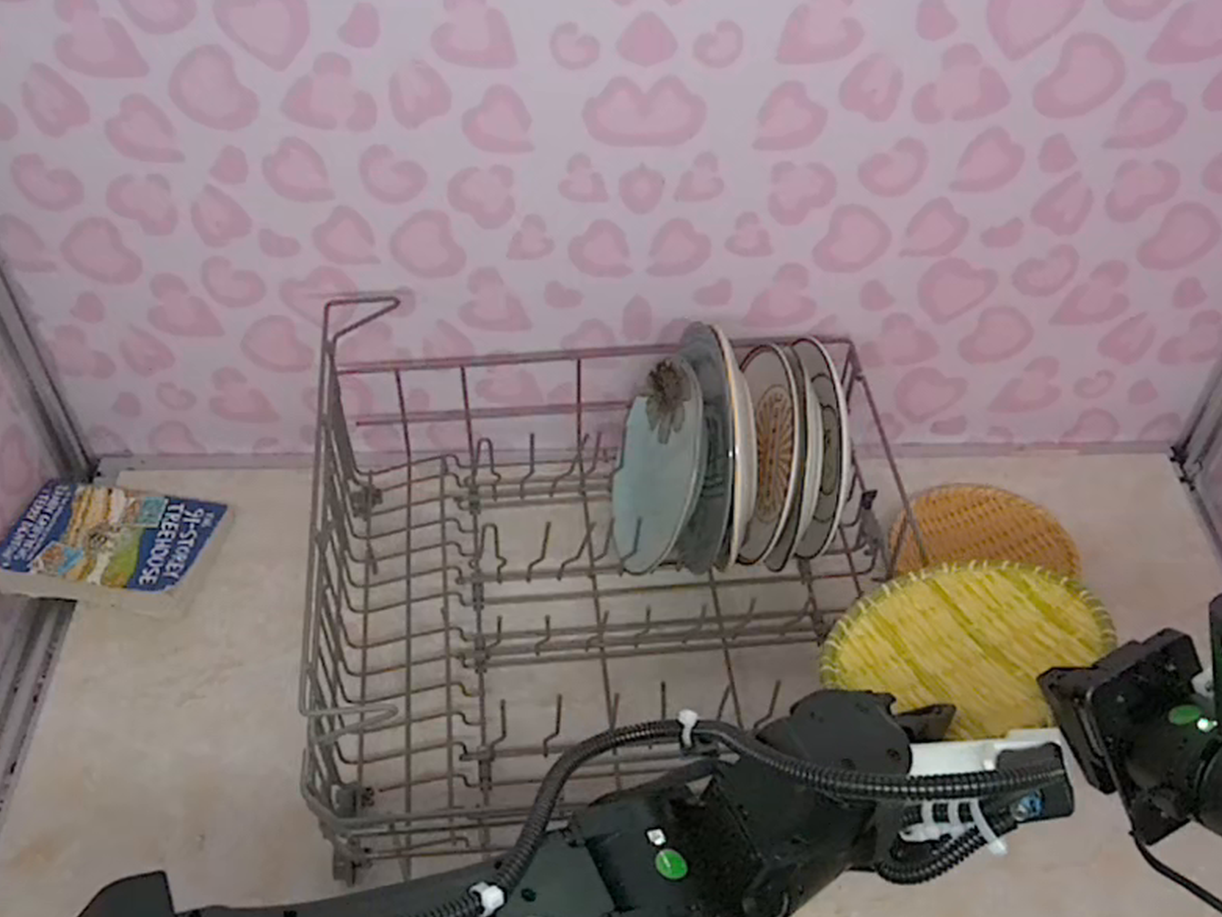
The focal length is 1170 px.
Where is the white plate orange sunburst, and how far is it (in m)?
(780, 438), 0.966 m
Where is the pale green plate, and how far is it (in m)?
(660, 450), 1.079 m
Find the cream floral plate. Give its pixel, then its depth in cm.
(815, 369), 97.8 cm
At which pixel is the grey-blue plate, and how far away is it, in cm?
(708, 345), 95.7 cm
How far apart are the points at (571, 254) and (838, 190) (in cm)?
24.6
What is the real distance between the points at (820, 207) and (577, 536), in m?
0.366
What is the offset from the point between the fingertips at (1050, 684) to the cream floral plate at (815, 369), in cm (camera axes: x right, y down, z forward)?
-8.5, -23.3, 27.6
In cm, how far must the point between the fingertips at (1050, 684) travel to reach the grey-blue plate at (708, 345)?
39.8
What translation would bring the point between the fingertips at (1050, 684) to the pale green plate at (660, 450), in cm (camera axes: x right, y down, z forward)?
-20.7, -17.4, 37.7
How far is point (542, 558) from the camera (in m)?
1.050
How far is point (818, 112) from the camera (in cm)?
98.9
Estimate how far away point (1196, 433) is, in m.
1.234
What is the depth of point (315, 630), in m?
0.903
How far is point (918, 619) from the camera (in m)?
0.790
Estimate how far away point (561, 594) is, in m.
1.081
